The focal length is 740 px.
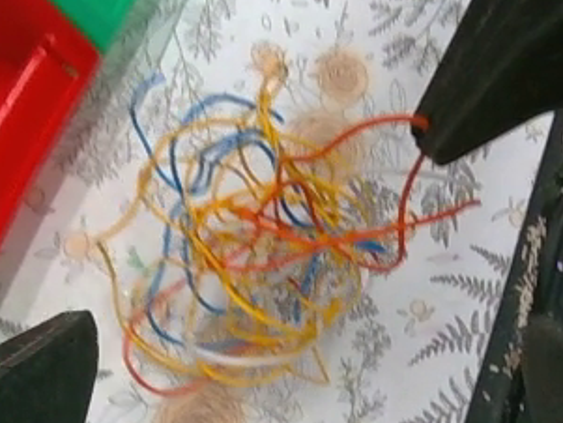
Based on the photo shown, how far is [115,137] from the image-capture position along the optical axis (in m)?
0.354

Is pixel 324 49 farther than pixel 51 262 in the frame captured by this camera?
Yes

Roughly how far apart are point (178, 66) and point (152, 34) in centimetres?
2.1

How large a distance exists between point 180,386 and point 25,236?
0.097 m

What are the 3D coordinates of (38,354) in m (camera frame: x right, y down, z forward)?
(-0.040, 0.023, 0.121)

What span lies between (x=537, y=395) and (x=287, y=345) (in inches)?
8.10

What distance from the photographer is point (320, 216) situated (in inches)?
14.00

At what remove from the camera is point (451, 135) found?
6.90 inches

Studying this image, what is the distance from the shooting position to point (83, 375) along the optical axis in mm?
143

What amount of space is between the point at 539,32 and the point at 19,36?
0.243 m

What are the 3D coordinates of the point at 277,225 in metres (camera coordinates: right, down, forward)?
(-0.001, 0.007, 0.350)

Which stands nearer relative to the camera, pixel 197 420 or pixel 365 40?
pixel 197 420

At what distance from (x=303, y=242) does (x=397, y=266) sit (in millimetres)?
47

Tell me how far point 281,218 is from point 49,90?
0.117 meters

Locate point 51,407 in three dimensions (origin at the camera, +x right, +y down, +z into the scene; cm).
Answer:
(-4.0, 3.4, 12.7)

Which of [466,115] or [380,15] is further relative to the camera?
[380,15]

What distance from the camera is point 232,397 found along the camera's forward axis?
32.4cm

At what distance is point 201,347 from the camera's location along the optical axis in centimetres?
32.9

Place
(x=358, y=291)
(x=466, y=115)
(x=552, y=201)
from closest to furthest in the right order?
(x=466, y=115) → (x=358, y=291) → (x=552, y=201)

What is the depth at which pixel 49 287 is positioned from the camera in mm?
328

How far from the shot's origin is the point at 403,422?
331mm

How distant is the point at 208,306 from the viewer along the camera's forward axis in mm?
335

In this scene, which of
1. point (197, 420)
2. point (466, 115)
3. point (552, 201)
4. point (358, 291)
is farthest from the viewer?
point (552, 201)
